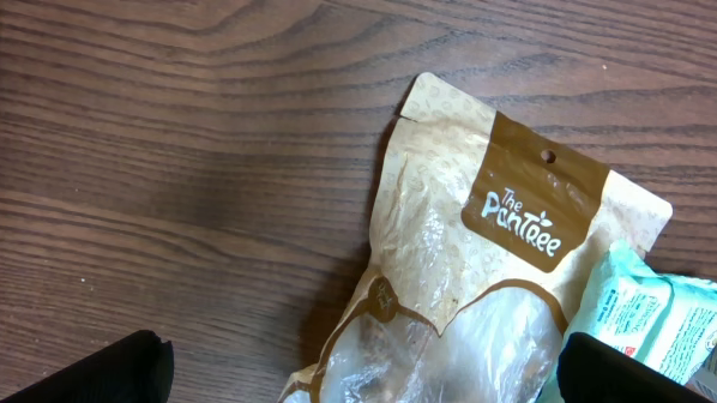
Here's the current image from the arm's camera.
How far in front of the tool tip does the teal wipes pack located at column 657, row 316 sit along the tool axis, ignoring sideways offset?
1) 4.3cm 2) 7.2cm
2) 7.2cm
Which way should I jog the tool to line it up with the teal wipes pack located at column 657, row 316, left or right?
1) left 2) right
2) right
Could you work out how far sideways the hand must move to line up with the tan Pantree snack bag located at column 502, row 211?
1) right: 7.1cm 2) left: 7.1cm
1) right: 7.1cm
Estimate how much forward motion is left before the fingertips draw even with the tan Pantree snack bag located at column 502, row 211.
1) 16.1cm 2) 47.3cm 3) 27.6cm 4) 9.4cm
4) 9.4cm
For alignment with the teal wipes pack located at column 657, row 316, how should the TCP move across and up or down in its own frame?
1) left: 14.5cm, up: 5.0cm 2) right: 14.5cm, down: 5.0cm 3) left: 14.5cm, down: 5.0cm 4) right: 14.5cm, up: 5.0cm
2) right: 14.5cm, down: 5.0cm
